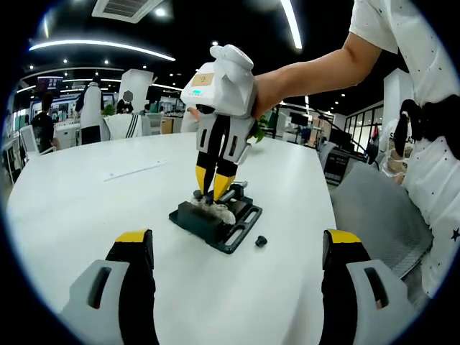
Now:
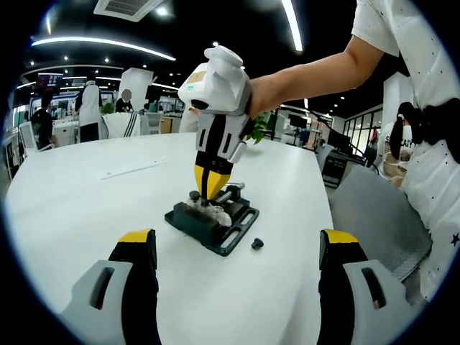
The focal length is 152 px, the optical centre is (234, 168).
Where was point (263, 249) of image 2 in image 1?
[267, 246]
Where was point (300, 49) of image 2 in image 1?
[299, 47]
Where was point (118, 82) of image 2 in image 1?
[119, 83]
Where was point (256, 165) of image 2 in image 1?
[259, 164]
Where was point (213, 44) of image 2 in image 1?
[213, 43]
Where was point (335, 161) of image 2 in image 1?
[337, 158]
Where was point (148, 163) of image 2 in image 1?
[150, 163]
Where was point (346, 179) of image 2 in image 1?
[348, 176]
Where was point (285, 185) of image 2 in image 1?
[288, 183]
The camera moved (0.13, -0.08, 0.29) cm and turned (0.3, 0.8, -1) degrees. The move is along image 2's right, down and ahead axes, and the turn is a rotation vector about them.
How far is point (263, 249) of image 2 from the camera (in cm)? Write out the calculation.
Match in image 1: (267, 246)
Lens distortion: too large to triangulate
Estimated depth ≈ 23.2 cm
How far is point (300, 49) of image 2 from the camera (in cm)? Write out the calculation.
Match in image 1: (299, 47)
Lens distortion: too large to triangulate
Estimated depth ≈ 159.4 cm
